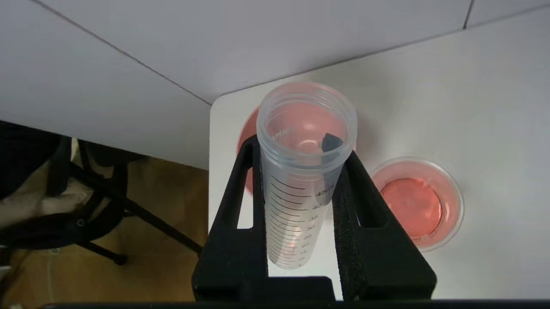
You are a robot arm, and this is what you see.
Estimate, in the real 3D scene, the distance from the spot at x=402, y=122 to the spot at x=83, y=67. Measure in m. Straight line: 0.437 meters.
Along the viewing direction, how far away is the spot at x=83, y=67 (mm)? Roughly 379 millimeters from the viewpoint.
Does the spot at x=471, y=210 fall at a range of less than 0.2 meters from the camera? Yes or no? No.
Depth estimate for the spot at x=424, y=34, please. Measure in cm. Maybe 35.4 centimeters.
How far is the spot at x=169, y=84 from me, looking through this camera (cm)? Estimated at 44.2 centimeters.
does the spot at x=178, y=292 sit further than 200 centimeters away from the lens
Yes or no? No.
